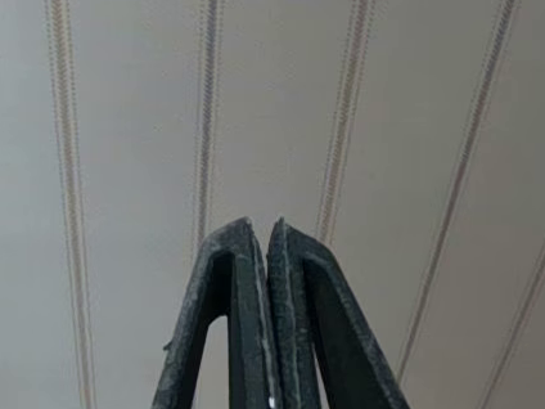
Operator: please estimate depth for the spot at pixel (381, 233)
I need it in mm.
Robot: roughly 902 mm
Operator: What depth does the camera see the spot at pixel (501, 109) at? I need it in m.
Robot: roughly 0.828 m
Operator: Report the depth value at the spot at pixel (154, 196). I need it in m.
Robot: roughly 0.825 m
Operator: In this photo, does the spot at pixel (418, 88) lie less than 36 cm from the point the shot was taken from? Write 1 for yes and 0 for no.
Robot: 0
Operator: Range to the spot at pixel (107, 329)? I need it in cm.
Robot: roughly 93.1 cm
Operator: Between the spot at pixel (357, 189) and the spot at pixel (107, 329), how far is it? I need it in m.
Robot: roughly 0.326 m
